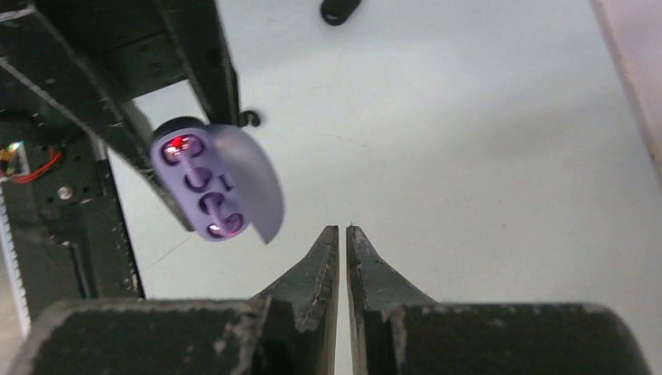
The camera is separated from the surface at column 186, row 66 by 15.9 cm.
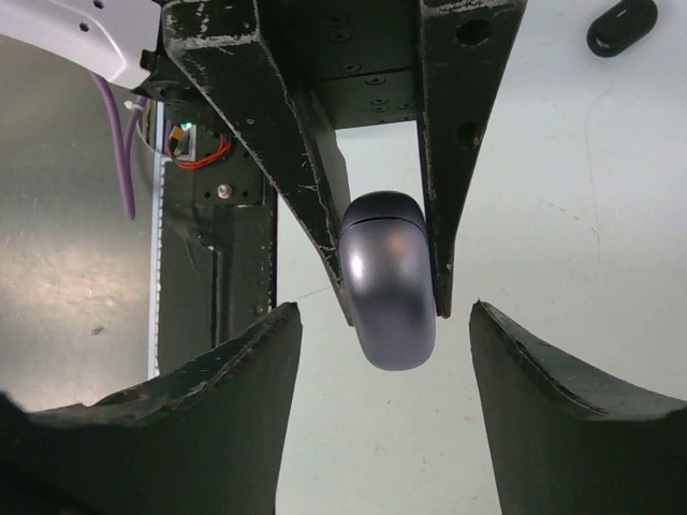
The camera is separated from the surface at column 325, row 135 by 15.3 cm.
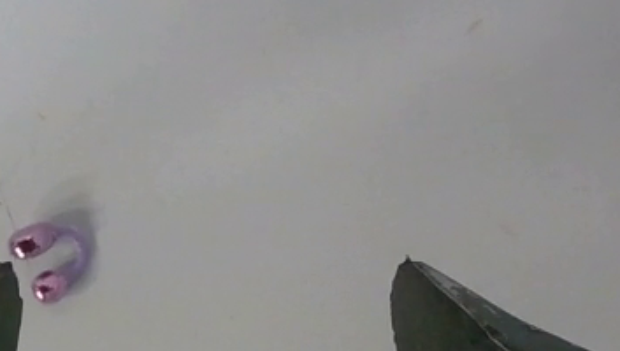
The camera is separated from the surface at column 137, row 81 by 27.8 cm.
